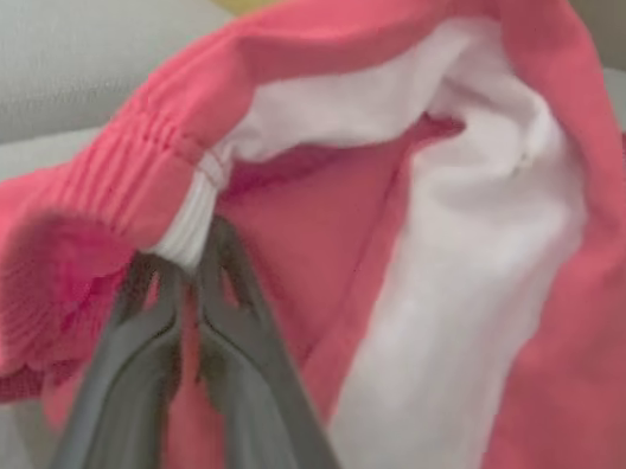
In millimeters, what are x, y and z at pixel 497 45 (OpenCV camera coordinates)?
(34, -36, 117)

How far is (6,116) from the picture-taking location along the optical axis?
46.9 cm

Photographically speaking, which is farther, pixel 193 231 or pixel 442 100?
pixel 442 100

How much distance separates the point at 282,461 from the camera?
0.064 meters

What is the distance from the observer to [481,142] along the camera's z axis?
0.117 m

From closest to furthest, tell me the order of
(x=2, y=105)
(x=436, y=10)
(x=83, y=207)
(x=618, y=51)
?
(x=83, y=207) → (x=436, y=10) → (x=2, y=105) → (x=618, y=51)

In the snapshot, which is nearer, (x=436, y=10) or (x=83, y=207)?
(x=83, y=207)

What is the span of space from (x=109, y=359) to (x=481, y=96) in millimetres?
86

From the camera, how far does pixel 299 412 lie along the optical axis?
6.9 centimetres

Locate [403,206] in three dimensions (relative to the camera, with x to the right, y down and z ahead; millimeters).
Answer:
(16, -5, 115)

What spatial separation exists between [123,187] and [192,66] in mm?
21

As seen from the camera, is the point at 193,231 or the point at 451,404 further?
the point at 451,404

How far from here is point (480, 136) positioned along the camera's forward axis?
0.117 metres

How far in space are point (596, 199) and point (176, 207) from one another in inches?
3.03

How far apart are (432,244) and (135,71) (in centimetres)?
50.2

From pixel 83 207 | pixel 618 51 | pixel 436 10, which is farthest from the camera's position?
pixel 618 51

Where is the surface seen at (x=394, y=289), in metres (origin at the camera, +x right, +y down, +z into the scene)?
(0.014, 0.010, 0.110)

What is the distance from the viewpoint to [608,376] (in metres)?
0.115

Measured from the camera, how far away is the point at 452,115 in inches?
4.73

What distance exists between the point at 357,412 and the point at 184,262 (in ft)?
0.135

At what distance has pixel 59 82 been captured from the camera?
50.2 centimetres

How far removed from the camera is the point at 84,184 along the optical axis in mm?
80

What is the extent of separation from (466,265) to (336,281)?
2.3 cm
